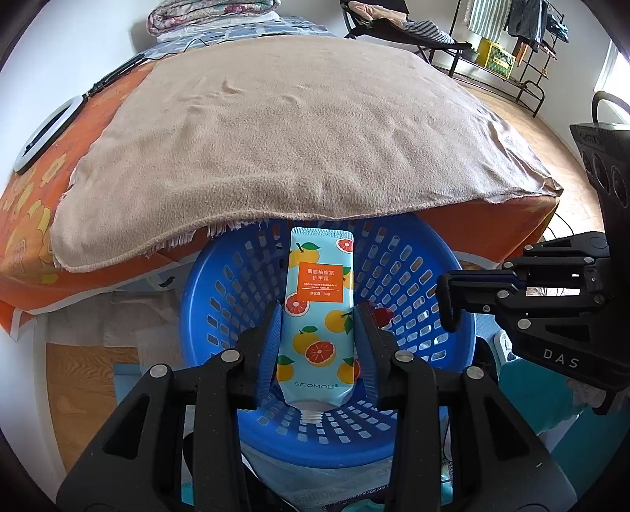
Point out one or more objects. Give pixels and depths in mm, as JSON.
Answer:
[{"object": "tan blanket", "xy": [295, 130], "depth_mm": 188}, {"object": "blue basket", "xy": [205, 315], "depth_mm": 188}, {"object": "hand-cream tube", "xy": [318, 310], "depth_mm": 114}]

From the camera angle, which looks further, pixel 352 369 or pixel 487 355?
pixel 487 355

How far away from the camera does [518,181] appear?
0.679 ft

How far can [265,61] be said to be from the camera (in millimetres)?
291

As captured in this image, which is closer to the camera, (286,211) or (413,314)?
(286,211)

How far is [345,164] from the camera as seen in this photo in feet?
0.561

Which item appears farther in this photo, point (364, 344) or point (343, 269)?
point (343, 269)

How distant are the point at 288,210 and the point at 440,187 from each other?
125 mm

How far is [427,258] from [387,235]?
2.04 inches

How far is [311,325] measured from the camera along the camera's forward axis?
0.110m

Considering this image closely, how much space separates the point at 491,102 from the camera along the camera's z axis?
4.184 feet

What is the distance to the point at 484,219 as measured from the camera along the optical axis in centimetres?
27.6

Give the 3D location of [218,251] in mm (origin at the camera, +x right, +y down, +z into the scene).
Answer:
(-85, 2, 200)

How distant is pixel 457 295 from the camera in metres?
0.122

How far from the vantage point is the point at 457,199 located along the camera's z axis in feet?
0.591

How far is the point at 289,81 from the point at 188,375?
0.302 m

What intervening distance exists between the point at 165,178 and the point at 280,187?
92mm

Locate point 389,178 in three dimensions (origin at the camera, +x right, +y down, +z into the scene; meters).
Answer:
(0.055, -0.052, 0.171)
